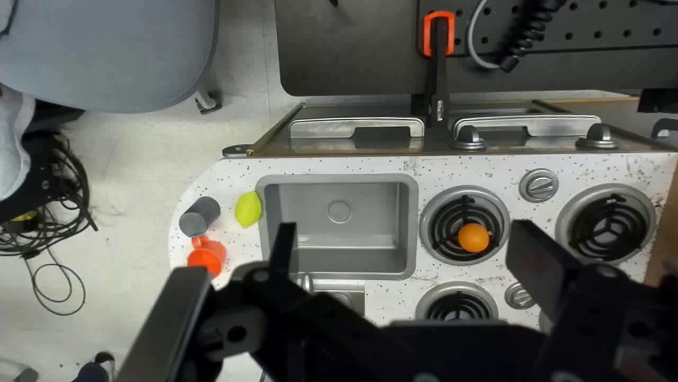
Which has the larger distance to the camera, pixel (x=487, y=339) or the sink basin seen at (x=411, y=227)? Answer: sink basin seen at (x=411, y=227)
Give me the range from the camera to the yellow-green ball seen at (x=248, y=209). [inches] Answer: 22.9
How far is pixel (x=252, y=39) from where the picture was taken? [inches] Answer: 41.9
Next, the distance between the orange ball seen at (x=473, y=237) and the sink basin seen at (x=411, y=227). [inches] Answer: 3.7
How far back is pixel (x=207, y=120) relative to pixel (x=564, y=44), as seen by the camera? [inches] Answer: 31.1
In this picture, how far from the camera is the orange ball seen at (x=473, y=237)? [inches] Answer: 23.0
How far does pixel (x=319, y=239) lie from the point of view of this shot? [inches] Answer: 27.8
Judge whether pixel (x=656, y=216) lies more than 43 inches away from the camera. Answer: No.
